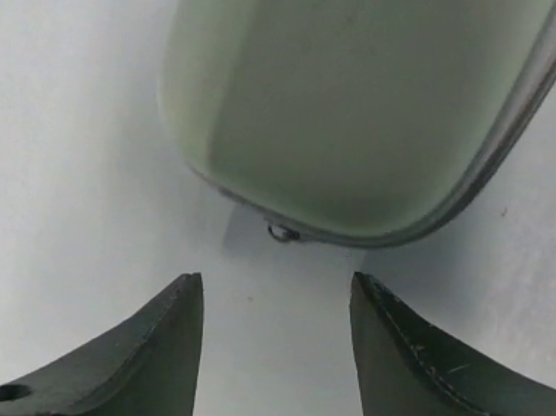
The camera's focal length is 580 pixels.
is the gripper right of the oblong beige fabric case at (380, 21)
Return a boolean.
false
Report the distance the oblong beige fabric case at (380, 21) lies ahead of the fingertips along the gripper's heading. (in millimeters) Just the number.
12
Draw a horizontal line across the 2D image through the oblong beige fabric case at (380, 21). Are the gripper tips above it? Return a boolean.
false
